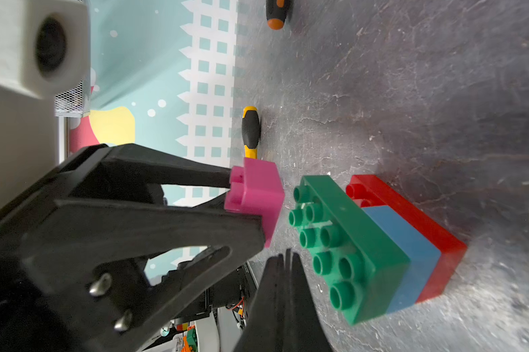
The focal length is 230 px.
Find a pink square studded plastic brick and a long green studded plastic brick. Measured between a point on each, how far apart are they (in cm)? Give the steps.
Pink square studded plastic brick: at (257, 195), depth ≈ 10.7 cm
Long green studded plastic brick: at (360, 262), depth ≈ 9.0 cm
Difference in the image plane ≈ 4.8 cm
Depth difference = 10.7 - 9.0 = 1.7 cm
Total distance = √(difference in the image plane² + depth difference²) = √(4.8² + 1.7²) = 5.1 cm
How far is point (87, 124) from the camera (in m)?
0.584
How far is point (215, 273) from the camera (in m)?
0.104
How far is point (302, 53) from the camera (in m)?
0.265
